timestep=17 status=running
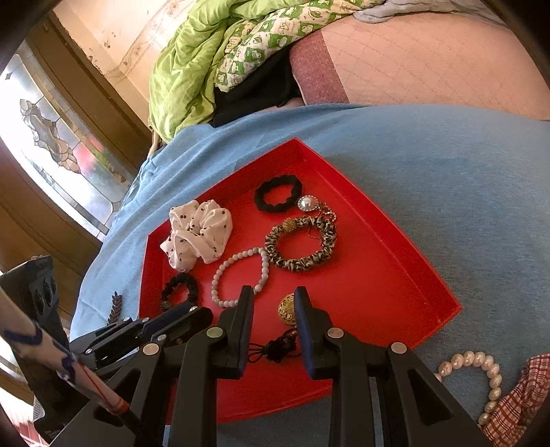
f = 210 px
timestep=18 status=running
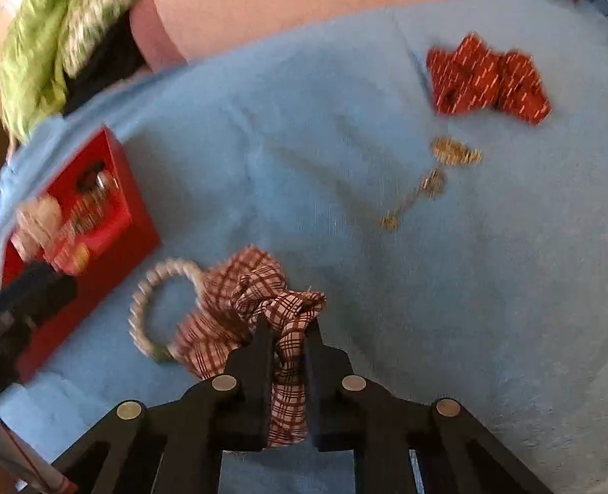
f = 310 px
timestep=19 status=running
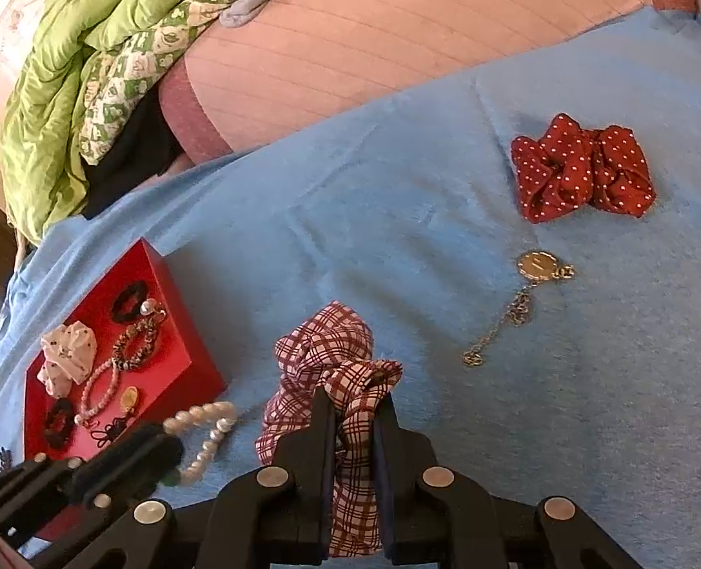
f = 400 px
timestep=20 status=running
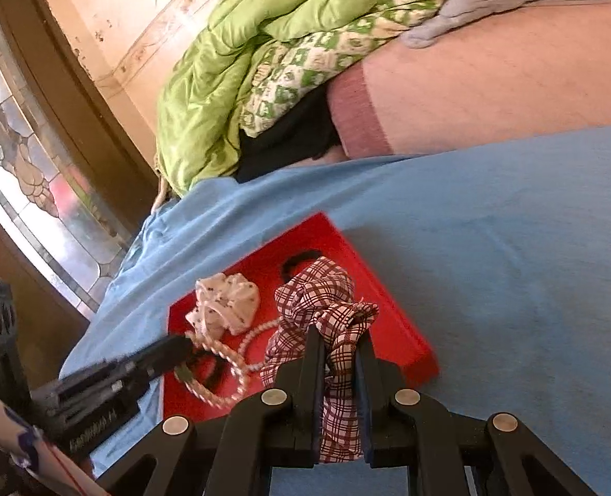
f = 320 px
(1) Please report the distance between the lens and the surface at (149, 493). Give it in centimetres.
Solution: 4.5 cm
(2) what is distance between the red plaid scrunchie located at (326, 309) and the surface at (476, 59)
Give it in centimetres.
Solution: 44.2 cm
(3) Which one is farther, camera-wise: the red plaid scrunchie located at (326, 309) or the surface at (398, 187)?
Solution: the surface at (398, 187)
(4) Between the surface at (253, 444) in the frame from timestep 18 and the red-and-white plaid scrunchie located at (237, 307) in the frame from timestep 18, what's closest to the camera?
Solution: the surface at (253, 444) in the frame from timestep 18
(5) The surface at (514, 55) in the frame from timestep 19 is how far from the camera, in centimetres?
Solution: 36.8 cm
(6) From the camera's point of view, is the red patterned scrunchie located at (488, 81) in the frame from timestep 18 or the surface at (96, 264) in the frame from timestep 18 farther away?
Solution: the surface at (96, 264) in the frame from timestep 18
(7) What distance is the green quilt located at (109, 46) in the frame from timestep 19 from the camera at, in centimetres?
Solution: 45.8 cm
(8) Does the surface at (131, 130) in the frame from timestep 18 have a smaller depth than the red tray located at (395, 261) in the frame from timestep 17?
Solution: no
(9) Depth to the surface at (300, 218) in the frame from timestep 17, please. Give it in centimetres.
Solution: 18.9 cm
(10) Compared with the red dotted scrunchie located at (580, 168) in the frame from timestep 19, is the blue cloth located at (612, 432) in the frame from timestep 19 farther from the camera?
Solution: no
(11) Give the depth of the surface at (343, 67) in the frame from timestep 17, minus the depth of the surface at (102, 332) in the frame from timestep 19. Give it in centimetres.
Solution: -10.4 cm
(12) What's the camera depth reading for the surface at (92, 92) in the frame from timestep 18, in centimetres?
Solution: 47.2 cm
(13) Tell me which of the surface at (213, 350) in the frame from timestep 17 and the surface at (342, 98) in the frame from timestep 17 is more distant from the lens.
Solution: the surface at (342, 98) in the frame from timestep 17
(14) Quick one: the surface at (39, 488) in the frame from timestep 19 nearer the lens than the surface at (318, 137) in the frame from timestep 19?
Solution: yes
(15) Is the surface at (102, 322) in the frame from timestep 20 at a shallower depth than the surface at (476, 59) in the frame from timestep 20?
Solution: no
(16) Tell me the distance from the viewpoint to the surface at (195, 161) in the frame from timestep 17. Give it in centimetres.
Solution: 37.4 cm
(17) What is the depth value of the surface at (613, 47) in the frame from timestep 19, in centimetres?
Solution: 29.7 cm
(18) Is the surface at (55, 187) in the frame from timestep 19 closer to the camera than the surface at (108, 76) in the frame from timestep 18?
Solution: no
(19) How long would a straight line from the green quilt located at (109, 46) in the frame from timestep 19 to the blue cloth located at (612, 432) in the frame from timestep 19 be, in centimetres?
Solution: 74.1 cm
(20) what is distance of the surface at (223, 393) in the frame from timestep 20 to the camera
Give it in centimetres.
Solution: 28.2 cm
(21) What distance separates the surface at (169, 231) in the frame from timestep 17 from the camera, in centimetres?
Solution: 26.2 cm
